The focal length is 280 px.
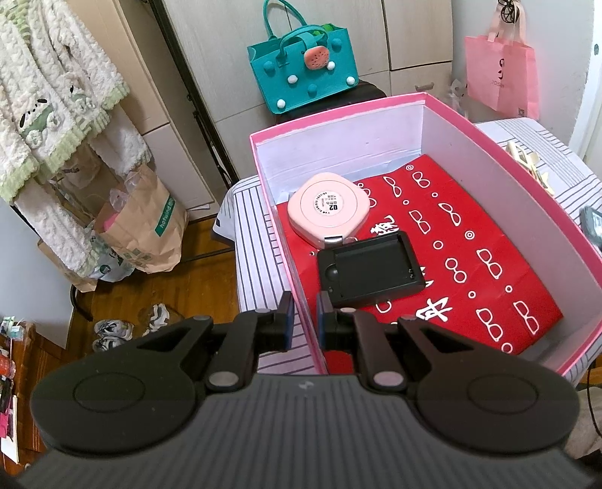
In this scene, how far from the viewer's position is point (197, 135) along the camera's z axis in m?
1.146

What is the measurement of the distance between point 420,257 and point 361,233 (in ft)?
0.220

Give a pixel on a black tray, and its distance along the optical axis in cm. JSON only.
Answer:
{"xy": [370, 269], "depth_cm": 25.3}

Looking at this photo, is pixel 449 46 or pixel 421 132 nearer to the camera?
pixel 421 132

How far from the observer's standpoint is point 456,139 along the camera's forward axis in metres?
0.258

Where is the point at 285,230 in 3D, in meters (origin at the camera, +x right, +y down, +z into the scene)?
(-0.023, -0.003, 0.301)

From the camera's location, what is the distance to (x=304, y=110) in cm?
80.0

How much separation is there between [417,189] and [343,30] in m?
0.646

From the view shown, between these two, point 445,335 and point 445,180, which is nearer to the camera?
point 445,335

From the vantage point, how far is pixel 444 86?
1073 millimetres

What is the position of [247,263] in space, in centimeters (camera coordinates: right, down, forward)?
(-6.6, 3.4, 31.1)

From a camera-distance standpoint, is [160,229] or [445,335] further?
[160,229]

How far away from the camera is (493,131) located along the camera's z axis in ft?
1.283

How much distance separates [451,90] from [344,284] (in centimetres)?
121.6

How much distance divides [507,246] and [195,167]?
1183 millimetres

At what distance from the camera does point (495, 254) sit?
0.730 ft

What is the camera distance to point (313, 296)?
25.3 centimetres

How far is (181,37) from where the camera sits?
662mm
